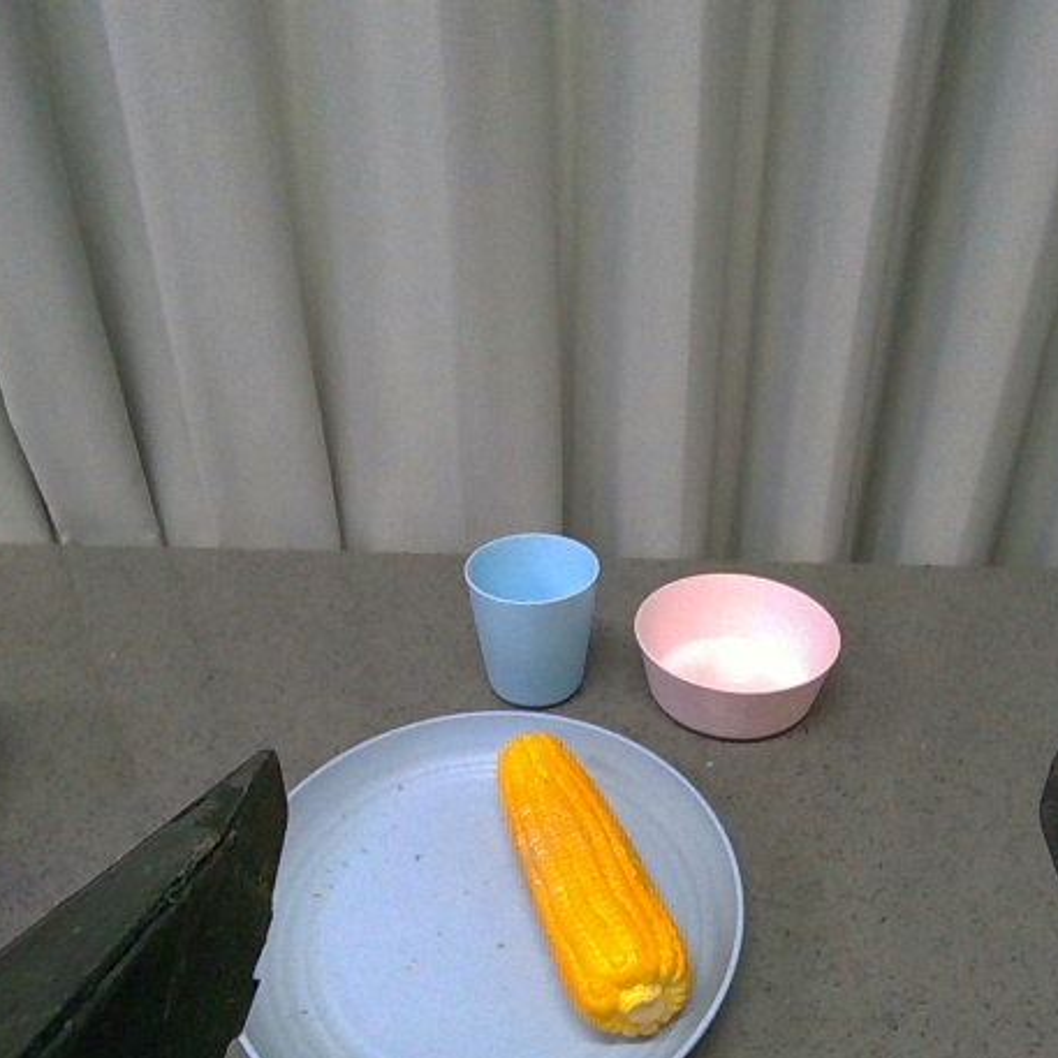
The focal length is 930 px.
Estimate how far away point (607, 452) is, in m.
0.68
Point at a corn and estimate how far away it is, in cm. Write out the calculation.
Pixel: (610, 931)
Endpoints: (536, 909), (637, 858)
Size in pixels = sqrt((637 - 536)^2 + (909 - 858)^2) = 113 px
Physical size: about 4.7 cm
Depth = focal length * physical size / size in pixels = 930 * 4.7 / 113 = 38.7 cm
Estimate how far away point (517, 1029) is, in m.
0.37
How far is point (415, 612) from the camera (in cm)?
63.9
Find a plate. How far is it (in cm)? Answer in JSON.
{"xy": [410, 994], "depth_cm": 38.4}
